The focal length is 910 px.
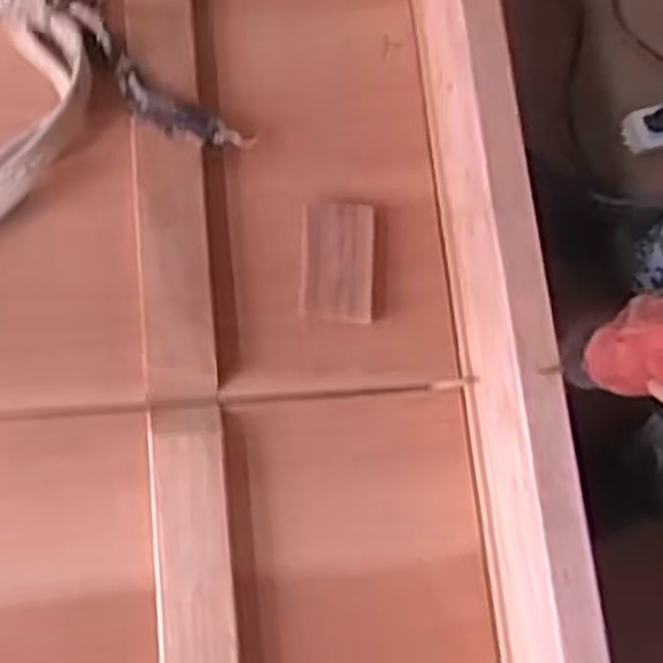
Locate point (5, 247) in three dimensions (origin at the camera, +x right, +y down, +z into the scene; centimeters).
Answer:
(-34.7, -8.9, 92.7)

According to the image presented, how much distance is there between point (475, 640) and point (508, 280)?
1.165 feet

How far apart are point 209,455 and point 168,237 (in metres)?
0.228

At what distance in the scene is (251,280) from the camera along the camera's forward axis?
960 mm

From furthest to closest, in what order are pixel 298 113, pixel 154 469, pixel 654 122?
pixel 654 122, pixel 298 113, pixel 154 469

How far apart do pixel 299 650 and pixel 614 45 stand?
0.876 metres

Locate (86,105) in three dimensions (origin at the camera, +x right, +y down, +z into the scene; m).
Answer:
(-0.263, -0.244, 0.937)

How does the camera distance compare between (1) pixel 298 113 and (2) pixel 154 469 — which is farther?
(1) pixel 298 113

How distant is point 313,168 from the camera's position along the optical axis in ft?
3.258

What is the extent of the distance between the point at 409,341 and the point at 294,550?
24.6 cm

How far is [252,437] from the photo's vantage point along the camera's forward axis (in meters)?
0.958

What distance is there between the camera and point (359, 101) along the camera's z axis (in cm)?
101.5

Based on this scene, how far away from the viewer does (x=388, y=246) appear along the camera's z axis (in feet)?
3.297

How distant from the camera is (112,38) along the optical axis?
920 mm

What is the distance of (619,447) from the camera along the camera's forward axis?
3.624 feet

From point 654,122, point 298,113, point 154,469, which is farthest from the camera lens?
point 654,122

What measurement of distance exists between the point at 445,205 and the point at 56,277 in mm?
431

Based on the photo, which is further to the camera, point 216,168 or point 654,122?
point 654,122

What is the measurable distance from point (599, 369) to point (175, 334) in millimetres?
410

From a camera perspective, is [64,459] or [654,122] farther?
[654,122]

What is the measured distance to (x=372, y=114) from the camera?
1016 millimetres

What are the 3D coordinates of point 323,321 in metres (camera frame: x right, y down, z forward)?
(-0.011, -0.013, 0.981)

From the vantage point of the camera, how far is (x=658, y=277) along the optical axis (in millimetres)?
1048
